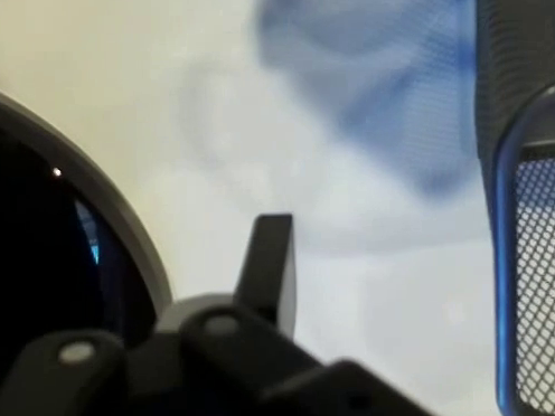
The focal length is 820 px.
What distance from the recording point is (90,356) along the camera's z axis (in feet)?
0.367

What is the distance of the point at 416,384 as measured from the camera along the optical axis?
33.6 centimetres

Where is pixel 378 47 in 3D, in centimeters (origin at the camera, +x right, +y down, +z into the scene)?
(3.1, -5.0, 25.0)

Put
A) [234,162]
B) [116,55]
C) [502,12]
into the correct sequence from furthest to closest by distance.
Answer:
[234,162], [116,55], [502,12]

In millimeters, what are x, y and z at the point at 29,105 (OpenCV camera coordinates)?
(-77, -32, 263)

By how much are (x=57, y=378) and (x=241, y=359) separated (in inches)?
0.90

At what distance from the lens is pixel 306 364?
103mm

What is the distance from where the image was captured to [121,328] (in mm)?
294

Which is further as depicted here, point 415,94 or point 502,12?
point 415,94

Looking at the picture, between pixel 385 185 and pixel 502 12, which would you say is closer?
pixel 502 12

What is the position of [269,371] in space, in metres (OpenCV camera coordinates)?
(-0.001, 0.020, 0.104)

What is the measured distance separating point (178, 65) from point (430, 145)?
86 mm

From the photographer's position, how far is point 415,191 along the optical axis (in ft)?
0.924

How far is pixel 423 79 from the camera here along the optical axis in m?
0.257

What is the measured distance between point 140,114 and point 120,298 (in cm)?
6.4

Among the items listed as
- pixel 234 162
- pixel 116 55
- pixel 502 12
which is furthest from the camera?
pixel 234 162

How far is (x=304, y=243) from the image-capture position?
29.4 cm

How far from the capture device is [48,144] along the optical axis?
262mm

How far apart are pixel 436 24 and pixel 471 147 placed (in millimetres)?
47

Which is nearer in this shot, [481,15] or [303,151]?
[481,15]

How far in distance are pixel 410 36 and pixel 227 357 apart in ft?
0.531

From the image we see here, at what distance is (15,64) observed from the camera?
0.837 ft
